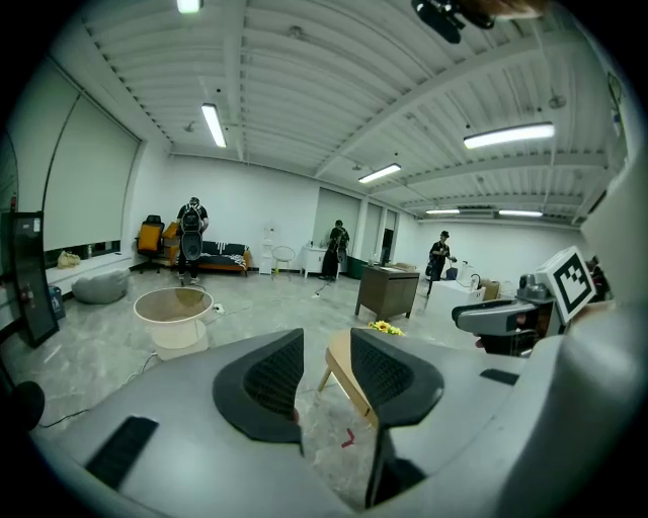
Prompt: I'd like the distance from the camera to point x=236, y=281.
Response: 8.8 feet

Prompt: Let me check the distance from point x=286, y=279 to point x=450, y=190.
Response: 15.8 feet

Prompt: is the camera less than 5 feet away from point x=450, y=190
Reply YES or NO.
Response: NO

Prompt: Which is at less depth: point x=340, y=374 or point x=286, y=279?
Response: point x=340, y=374

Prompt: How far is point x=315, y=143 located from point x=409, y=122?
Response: 5.7 feet

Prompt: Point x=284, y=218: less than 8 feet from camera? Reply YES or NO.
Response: NO

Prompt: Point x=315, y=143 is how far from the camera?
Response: 8.5 feet

